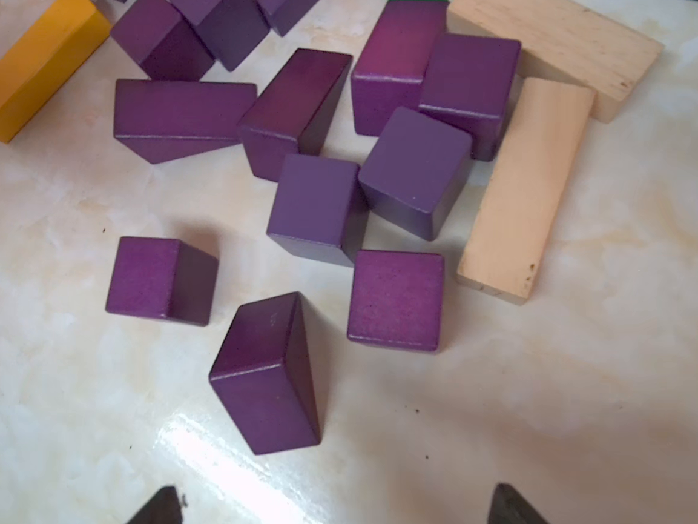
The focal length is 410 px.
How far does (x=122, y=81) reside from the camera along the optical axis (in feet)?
0.612

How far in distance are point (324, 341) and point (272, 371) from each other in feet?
0.106

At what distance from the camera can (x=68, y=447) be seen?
0.580 ft

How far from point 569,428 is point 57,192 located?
259 mm

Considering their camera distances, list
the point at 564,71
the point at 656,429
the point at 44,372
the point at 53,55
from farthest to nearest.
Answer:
the point at 53,55
the point at 44,372
the point at 564,71
the point at 656,429

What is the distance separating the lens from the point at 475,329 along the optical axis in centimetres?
15.3

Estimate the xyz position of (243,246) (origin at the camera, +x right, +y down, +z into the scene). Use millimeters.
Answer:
(-48, -6, 182)

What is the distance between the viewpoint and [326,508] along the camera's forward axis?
0.487 feet

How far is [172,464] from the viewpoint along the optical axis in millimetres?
165

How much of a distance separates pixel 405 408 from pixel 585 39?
0.467 feet

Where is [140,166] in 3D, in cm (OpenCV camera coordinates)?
(-10.7, -4.5, 20.5)

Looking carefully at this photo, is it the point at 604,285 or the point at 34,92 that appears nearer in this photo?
the point at 604,285

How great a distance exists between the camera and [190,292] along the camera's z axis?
163mm

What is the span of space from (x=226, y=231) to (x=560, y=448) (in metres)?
0.154

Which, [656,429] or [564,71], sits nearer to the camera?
[656,429]

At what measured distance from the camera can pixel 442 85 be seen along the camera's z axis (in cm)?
14.8

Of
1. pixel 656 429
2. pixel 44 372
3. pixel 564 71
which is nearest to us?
pixel 656 429

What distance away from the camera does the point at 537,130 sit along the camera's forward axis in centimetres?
15.1

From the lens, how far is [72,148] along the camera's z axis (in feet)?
0.717

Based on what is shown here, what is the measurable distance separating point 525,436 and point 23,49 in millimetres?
306

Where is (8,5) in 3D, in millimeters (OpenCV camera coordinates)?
(-222, -155, 259)

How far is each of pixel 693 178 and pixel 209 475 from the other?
0.686ft

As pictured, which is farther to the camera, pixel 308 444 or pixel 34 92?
pixel 34 92
